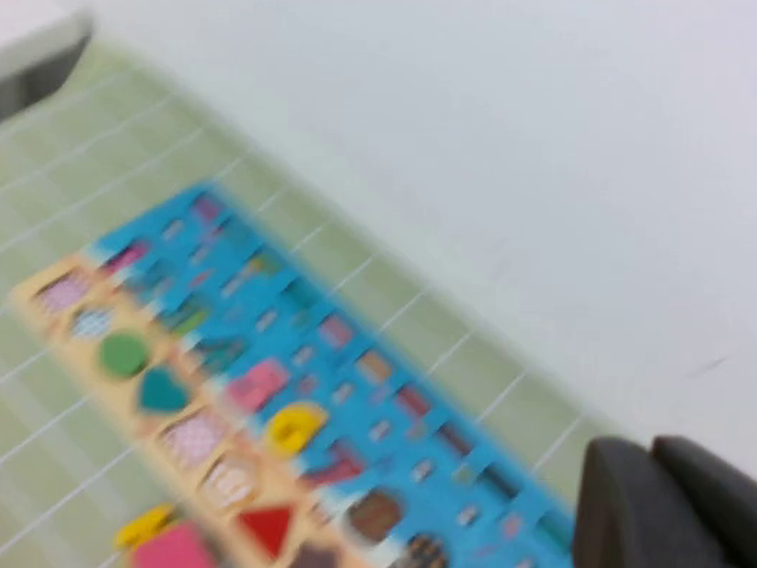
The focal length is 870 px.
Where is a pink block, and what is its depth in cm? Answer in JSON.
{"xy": [252, 389], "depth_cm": 60.4}
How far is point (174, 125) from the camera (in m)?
0.762
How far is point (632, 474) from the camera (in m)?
0.100
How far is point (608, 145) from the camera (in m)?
0.518
